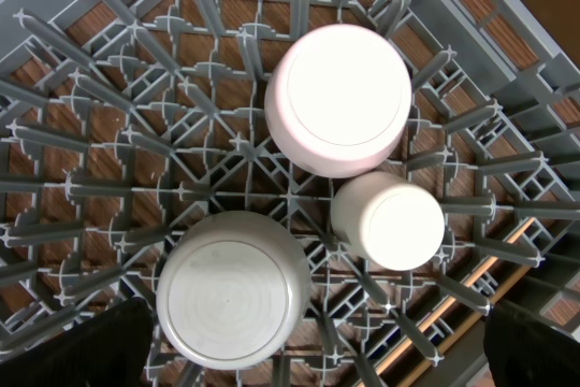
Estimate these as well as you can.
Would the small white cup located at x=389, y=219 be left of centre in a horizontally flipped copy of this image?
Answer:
yes
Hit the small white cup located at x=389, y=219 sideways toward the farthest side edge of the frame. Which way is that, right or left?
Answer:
left
